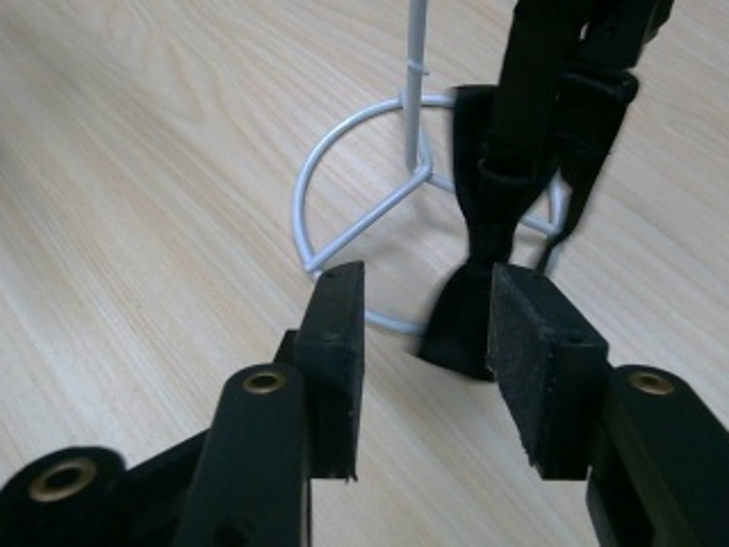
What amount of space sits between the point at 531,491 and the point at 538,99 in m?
0.152

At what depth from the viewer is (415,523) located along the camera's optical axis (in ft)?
0.650

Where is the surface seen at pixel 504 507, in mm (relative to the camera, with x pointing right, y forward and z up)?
(57, 198, -95)

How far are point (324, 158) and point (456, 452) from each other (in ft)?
0.529

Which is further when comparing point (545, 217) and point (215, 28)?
point (215, 28)

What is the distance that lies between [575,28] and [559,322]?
0.107 m

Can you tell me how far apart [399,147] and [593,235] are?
11.0cm

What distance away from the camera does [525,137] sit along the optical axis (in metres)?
0.166

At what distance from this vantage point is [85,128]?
28.7 centimetres

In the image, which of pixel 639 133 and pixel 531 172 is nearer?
pixel 531 172

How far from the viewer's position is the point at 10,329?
0.795 ft

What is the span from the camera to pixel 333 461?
7.9 cm

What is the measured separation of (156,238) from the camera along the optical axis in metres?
0.256

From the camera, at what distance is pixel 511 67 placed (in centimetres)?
15.5

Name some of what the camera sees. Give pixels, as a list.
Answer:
- black bow tie (509, 206)
- white wire stand (361, 217)

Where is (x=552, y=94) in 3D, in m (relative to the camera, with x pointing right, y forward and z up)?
(0.060, 0.155, 0.057)

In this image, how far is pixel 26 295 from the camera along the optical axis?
24.9 centimetres

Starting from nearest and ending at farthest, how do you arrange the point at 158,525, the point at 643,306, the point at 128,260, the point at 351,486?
the point at 158,525 → the point at 351,486 → the point at 643,306 → the point at 128,260
